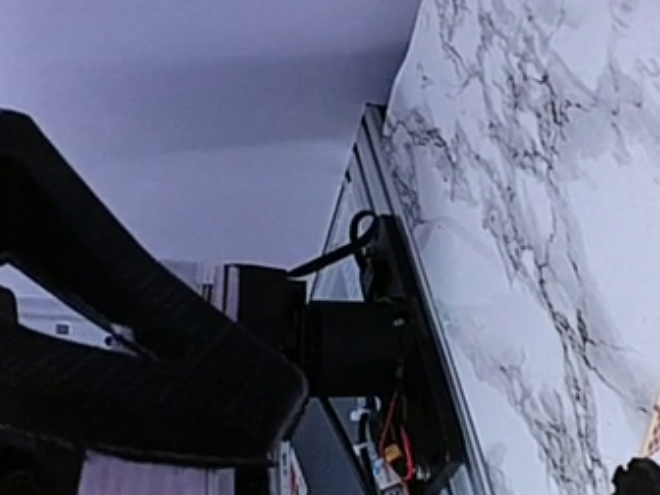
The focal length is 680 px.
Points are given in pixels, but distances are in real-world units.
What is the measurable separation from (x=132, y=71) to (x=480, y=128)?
0.298 metres

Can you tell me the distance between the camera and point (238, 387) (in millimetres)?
78

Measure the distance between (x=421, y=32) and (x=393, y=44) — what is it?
0.085 meters

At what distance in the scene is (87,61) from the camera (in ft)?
1.640

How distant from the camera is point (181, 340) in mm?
81

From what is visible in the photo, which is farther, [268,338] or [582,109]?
[268,338]

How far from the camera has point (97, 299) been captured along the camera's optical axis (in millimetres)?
90

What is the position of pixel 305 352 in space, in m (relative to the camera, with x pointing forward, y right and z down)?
(0.404, -0.015, 0.063)

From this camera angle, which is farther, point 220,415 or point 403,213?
point 403,213

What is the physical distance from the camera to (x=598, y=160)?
25.4 centimetres

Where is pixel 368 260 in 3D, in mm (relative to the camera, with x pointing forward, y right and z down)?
(492, 28, 9)

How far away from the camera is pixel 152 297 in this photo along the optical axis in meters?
0.086

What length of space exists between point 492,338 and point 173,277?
0.883 feet

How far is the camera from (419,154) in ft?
1.460

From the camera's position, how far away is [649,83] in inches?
8.72

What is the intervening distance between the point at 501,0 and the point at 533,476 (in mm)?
239

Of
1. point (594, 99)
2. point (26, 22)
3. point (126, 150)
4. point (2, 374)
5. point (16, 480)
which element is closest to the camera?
point (2, 374)

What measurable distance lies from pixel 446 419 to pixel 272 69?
31.4 centimetres

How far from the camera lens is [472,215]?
14.35 inches

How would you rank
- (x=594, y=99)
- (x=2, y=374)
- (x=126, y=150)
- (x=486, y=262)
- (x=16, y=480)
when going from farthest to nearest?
(x=126, y=150) → (x=486, y=262) → (x=594, y=99) → (x=16, y=480) → (x=2, y=374)

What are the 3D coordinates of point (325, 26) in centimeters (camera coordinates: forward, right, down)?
(51.1, -0.4, -17.3)

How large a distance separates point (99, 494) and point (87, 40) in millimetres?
487

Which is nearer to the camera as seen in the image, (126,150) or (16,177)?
(16,177)
